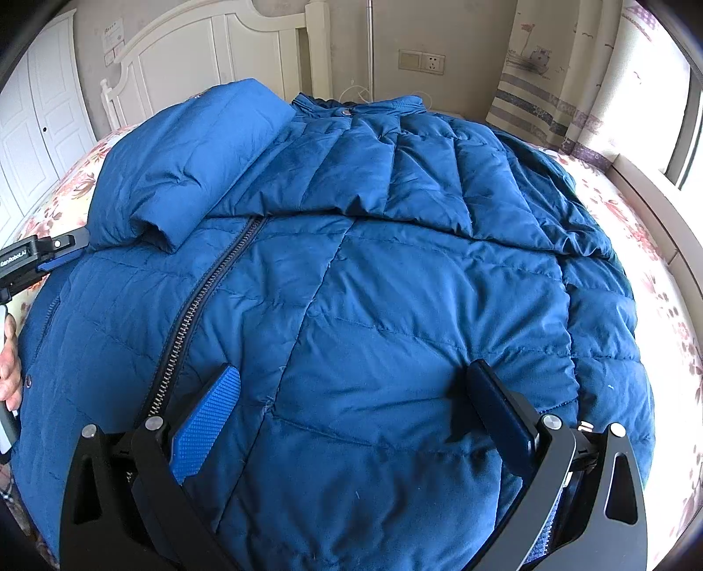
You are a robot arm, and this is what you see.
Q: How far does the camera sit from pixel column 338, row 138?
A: roughly 7.4 inches
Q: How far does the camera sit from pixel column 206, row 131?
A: roughly 6.0 inches
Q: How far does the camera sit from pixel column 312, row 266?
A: roughly 5.3 inches
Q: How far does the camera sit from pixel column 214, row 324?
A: roughly 4.7 inches
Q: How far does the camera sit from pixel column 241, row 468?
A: roughly 3.2 inches
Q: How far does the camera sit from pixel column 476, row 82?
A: roughly 28.4 inches
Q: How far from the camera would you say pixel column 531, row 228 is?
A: roughly 5.4 inches
